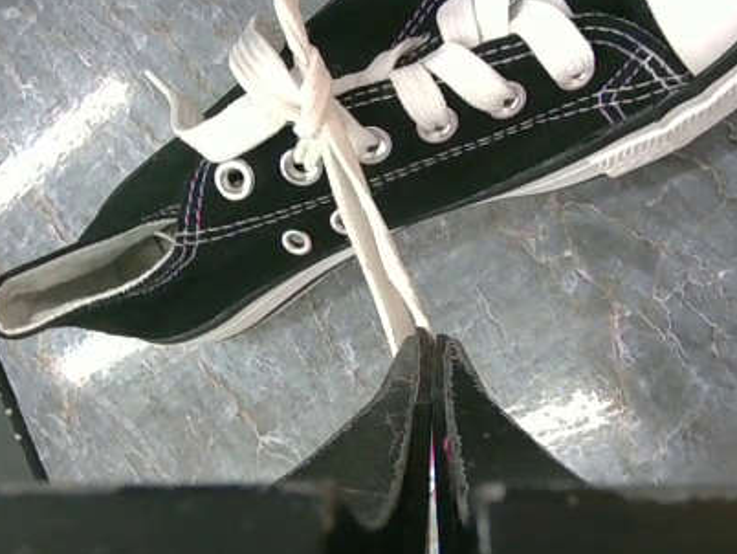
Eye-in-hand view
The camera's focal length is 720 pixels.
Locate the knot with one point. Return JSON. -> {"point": [301, 94]}
